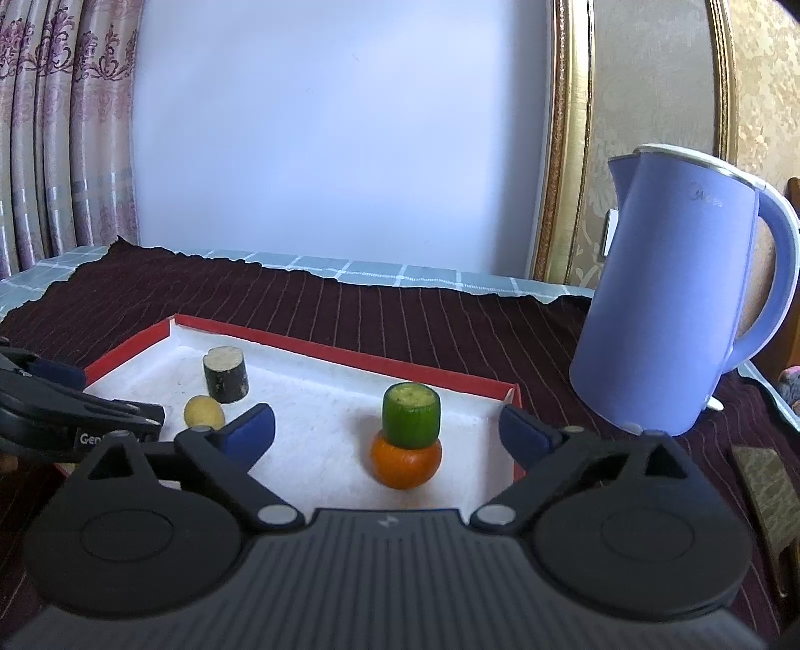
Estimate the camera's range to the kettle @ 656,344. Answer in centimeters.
Close to 23cm.
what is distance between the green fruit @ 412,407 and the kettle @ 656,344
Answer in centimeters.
Close to 20cm.
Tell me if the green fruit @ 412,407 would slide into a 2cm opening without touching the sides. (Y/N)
N
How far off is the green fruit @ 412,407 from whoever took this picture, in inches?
I'd estimate 7in.
